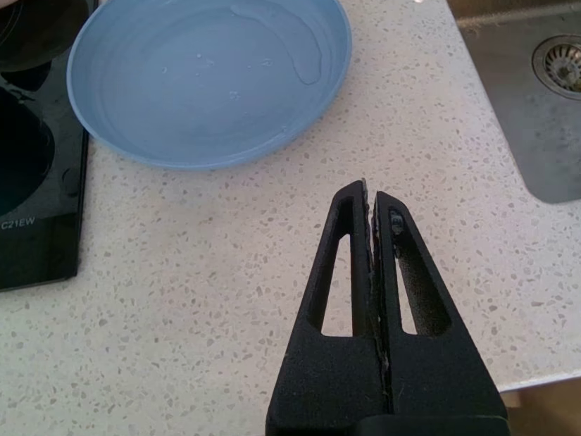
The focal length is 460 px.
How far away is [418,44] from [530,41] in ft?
1.233

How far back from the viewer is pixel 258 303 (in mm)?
274

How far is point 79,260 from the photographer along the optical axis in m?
0.300

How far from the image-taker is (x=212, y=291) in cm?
28.1

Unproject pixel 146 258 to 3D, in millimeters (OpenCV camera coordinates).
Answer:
(-91, 26, 296)

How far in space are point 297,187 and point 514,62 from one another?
470 millimetres

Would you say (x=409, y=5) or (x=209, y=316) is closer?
(x=209, y=316)

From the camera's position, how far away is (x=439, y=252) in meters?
0.272

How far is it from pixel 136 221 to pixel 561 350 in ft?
0.882

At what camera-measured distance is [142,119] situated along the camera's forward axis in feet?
1.116

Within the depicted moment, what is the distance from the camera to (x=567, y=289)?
10.00 inches

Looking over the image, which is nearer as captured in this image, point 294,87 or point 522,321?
point 522,321

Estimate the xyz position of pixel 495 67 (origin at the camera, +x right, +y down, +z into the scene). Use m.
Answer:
(0.281, -0.207, 0.606)

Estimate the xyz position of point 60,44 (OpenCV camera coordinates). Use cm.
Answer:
(-19.2, -14.5, 39.2)

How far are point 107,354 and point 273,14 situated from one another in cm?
28.2

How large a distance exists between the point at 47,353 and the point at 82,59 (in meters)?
0.211

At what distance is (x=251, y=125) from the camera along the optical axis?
32.8cm

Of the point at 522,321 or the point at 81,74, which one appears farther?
the point at 81,74

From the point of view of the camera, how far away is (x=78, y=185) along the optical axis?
323 millimetres

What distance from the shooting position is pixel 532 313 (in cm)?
25.0

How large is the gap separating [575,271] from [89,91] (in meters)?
0.347
